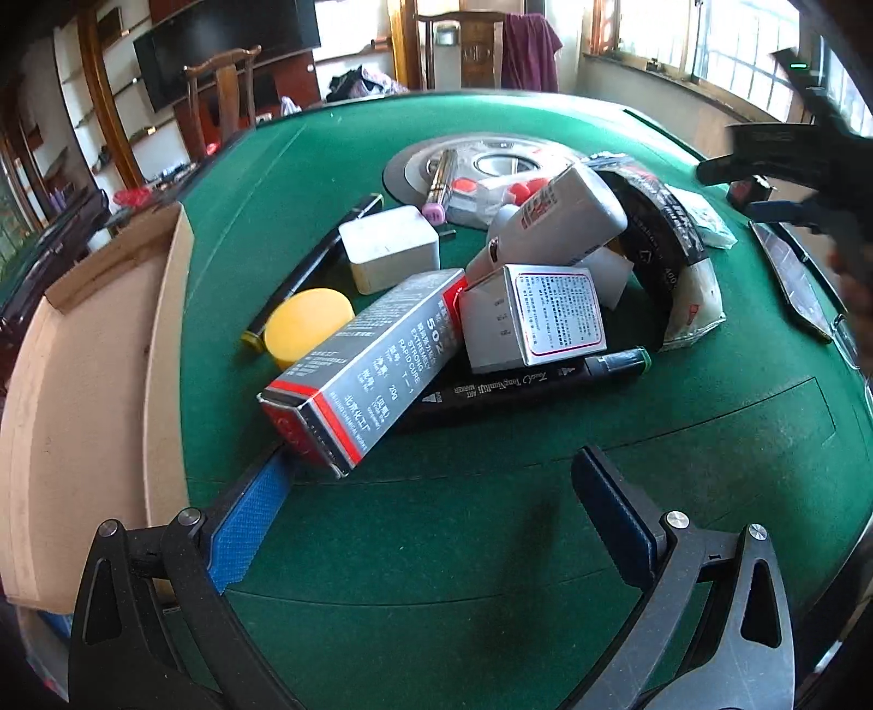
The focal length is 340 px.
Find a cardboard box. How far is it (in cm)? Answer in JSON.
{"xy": [528, 314], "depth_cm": 10.4}
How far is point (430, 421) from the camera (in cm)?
13.4
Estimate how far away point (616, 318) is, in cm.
16.1
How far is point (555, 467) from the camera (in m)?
0.120
